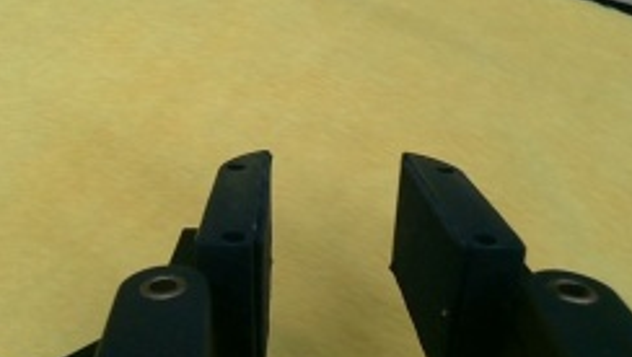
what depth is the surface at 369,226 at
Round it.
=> 15 centimetres.
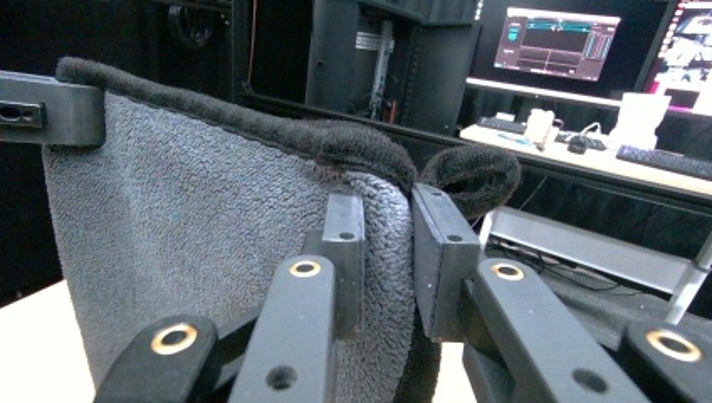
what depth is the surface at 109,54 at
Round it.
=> 108 centimetres.
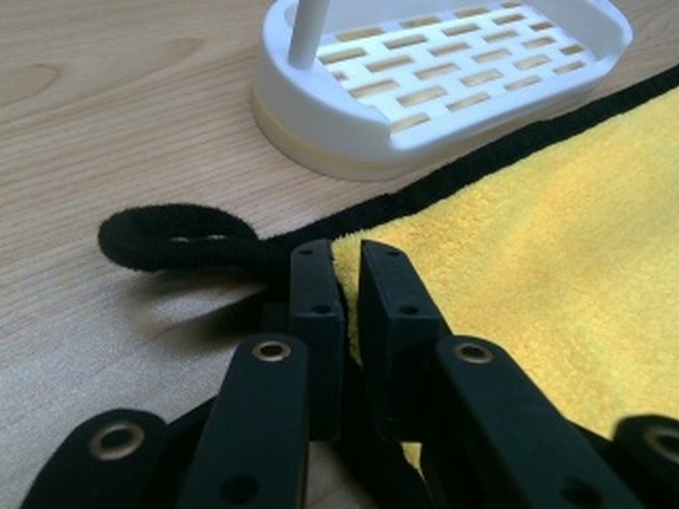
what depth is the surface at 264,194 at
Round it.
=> 13 centimetres.
